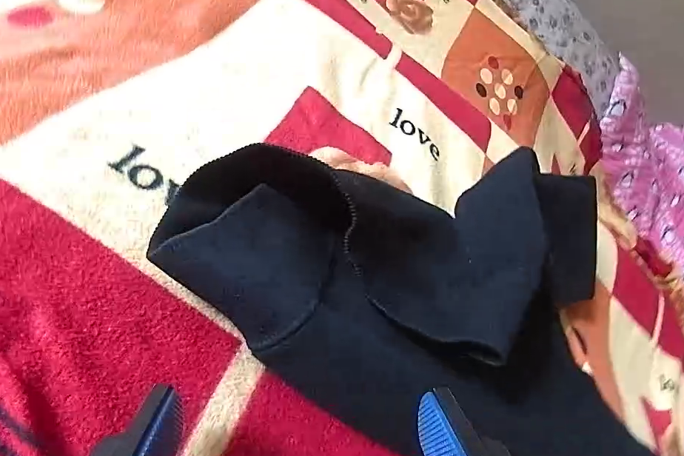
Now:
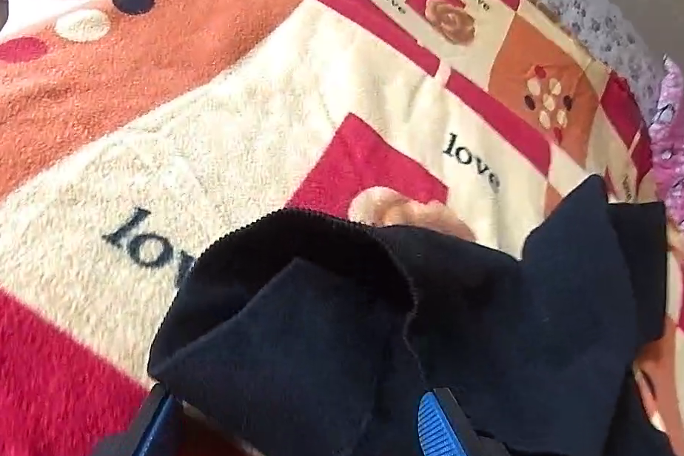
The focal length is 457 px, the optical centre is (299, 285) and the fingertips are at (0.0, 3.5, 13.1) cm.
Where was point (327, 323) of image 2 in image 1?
[285, 234]
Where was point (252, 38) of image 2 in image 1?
[226, 18]
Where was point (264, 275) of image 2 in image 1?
[236, 196]
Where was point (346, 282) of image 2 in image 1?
[301, 208]
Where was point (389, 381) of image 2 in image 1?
[334, 286]
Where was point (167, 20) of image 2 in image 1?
out of view
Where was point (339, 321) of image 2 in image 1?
[295, 234]
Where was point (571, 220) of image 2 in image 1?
[499, 182]
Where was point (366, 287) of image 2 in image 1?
[317, 215]
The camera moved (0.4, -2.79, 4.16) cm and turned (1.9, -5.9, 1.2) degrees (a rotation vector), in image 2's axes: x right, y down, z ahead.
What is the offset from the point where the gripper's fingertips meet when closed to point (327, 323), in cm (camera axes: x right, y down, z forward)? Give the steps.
In image 1: (285, 234)
Lens distortion: small
Corrected for the turn = (285, 234) rotated by (-1.9, 5.9, -1.2) degrees = (331, 249)
Shift in y = 249 − 323 = -74 px
Pixels from centre = 249 − 285 = -36 px
Depth = (focal length × move down − pixels from centre × move ahead) ÷ shift = (457 × (-2.79) − (-36) × 4.16) ÷ (-74) = (-1275.03 − (-149.76)) ÷ (-74) = -1125.27 ÷ (-74) = 15.2 cm
Right of the camera = (x − centre x) × depth ÷ focal length = (327 − 299) × 15.2 ÷ 457 = 0.9 cm
Down from the camera = (y − centre y) × depth ÷ focal length = (323 − 285) × 15.2 ÷ 457 = 1.3 cm
Offset = (right, down, depth) − fingertips = (0.9, 1.3, 15.2) − (0.0, 3.5, 13.1) = (0.9, -2.2, 2.1) cm
Between the fingers? no
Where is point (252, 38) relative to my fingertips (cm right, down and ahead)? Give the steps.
In image 1: (226, 18)
Lens distortion: too large to triangulate
Depth ≈ 28.7 cm
Right of the camera ≈ -3.3 cm
Down from the camera ≈ -17.5 cm
Offset = (right, down, depth) − fingertips = (-3.3, -17.5, 28.7) − (0.0, 3.5, 13.1) = (-3.3, -21.0, 15.6) cm
Between the fingers? no
